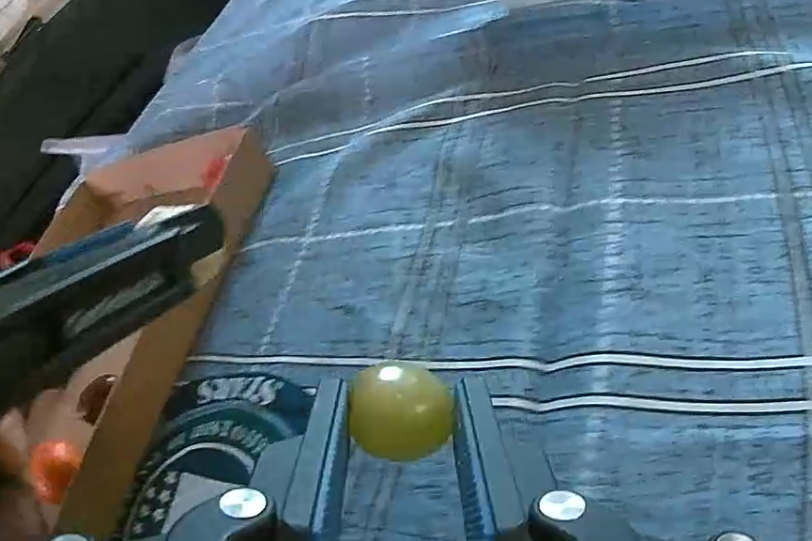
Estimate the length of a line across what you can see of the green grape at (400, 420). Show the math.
Physical size ≈ 2.0 cm
Endpoints: (400, 363), (400, 462)
Size in the image = 462 − 363 = 99 px
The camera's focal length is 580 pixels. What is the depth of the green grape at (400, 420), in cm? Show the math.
Depth = focal length × physical size ÷ size in the image = 580 × 2.0 ÷ 99 = 11.7 cm
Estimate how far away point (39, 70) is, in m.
1.053
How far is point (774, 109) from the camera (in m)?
0.200
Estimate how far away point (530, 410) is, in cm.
17.6
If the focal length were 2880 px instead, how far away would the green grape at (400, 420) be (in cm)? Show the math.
Depth = focal length × physical size ÷ size in the image = 2880 × 2.0 ÷ 99 = 58.2 cm
